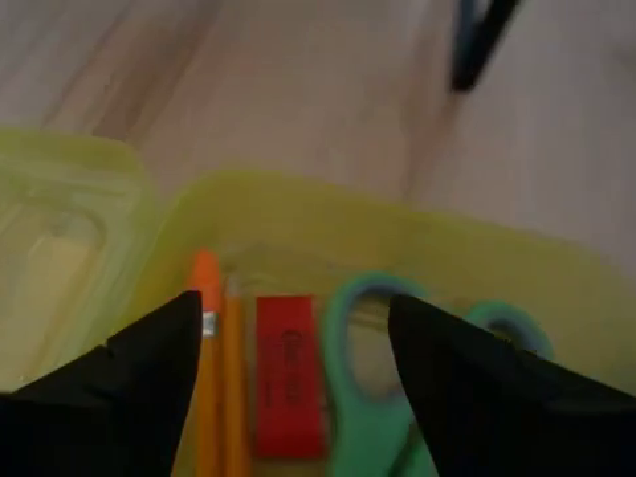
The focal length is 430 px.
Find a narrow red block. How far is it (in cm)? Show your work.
Position in the image: (289, 412)
Endpoints: (257, 377), (321, 377)
Span in pixels = 321 - 257 = 64 px
True span ~ 2.0 cm
Depth = focal length * true span / span in pixels = 430 * 2.0 / 64 = 13.4 cm
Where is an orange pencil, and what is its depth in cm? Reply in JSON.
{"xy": [203, 272], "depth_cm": 14.9}
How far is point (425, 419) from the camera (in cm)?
8.9
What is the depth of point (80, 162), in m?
0.185
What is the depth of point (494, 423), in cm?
6.7
